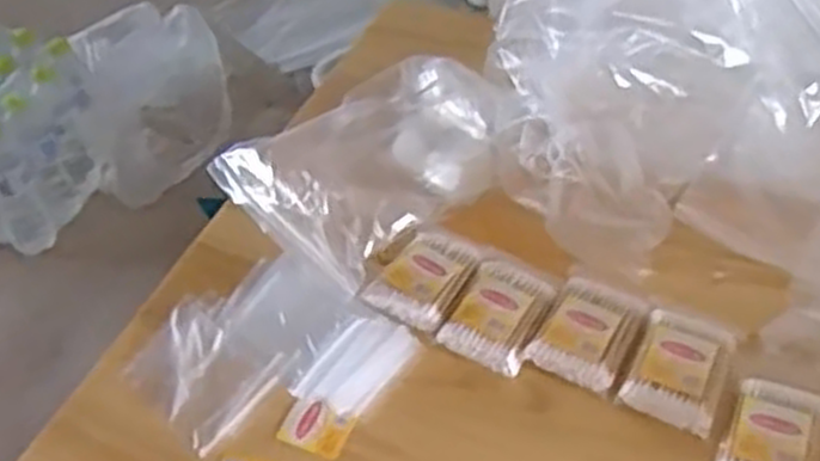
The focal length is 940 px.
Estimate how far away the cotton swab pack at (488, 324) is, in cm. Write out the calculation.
Endpoints: (520, 264), (472, 362)
Actual size ≈ 7.4 cm
Size in pixels = √((520 - 472)² + (362 - 264)²) = 109 px
Distance from the camera = focal length × actual size / size in pixels = 940 × 7.4 / 109 = 63.8 cm
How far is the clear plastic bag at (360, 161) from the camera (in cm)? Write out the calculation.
Endpoints: (272, 239), (480, 74)
Actual size ≈ 20.7 cm
Size in pixels = √((480 - 272)² + (239 - 74)²) = 265 px
Distance from the camera = focal length × actual size / size in pixels = 940 × 20.7 / 265 = 73.4 cm
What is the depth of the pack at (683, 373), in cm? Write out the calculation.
Endpoints: (702, 318), (660, 422)
Actual size ≈ 7.1 cm
Size in pixels = √((702 - 660)² + (422 - 318)²) = 112 px
Distance from the camera = focal length × actual size / size in pixels = 940 × 7.1 / 112 = 59.6 cm
